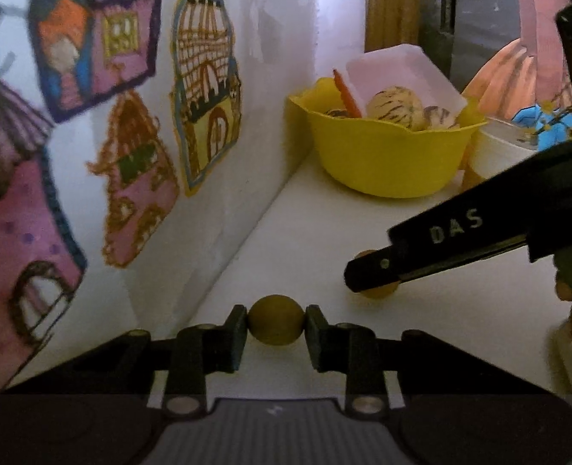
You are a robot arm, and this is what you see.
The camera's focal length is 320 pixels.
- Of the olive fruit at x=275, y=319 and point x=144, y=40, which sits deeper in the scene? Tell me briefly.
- That's the olive fruit at x=275, y=319.
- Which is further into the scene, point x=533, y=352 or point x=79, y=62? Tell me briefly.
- Point x=533, y=352 is the farther one.
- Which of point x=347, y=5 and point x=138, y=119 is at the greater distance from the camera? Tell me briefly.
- I think point x=347, y=5.
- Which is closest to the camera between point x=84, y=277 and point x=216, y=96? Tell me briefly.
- Point x=84, y=277.
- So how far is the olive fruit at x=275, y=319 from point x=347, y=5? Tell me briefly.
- My estimate is 42.5 centimetres.
